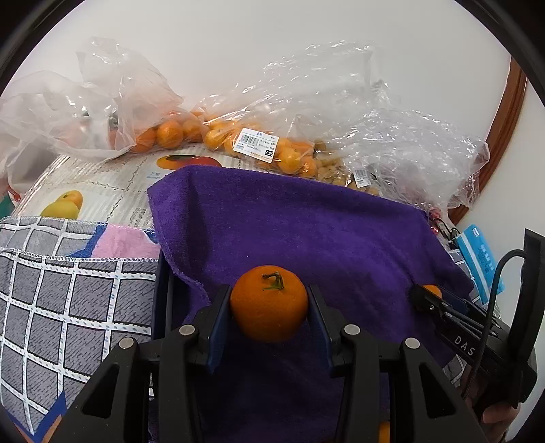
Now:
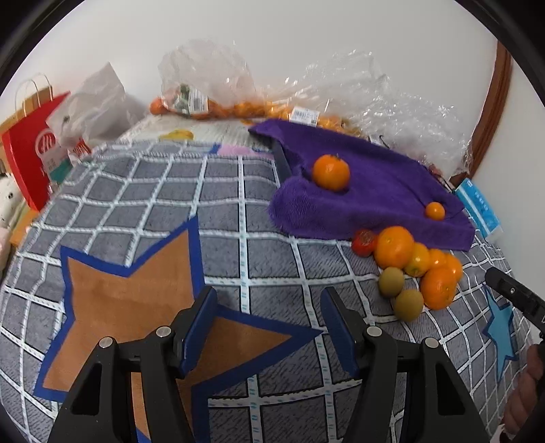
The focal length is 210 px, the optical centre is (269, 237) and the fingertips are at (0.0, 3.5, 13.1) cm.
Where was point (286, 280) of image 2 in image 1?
out of view
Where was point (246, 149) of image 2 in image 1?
[139, 234]
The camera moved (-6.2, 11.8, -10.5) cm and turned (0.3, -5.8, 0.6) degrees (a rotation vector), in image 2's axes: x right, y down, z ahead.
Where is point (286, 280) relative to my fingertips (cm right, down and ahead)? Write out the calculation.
In image 1: out of view, so can't triangulate
Estimated depth ≈ 14.3 cm
Right of the camera = (x - centre x) · depth / focal length = (286 - 269) · 14.3 / 210 = 1.2 cm
Down from the camera = (y - centre y) · depth / focal length = (280 - 237) · 14.3 / 210 = 2.9 cm
Offset = (right, down, depth) - fingertips = (1.2, 2.9, 14.3) - (0.0, 3.5, 13.1) = (1.2, -0.6, 1.2) cm
Would closing now pinch that exact spot? maybe
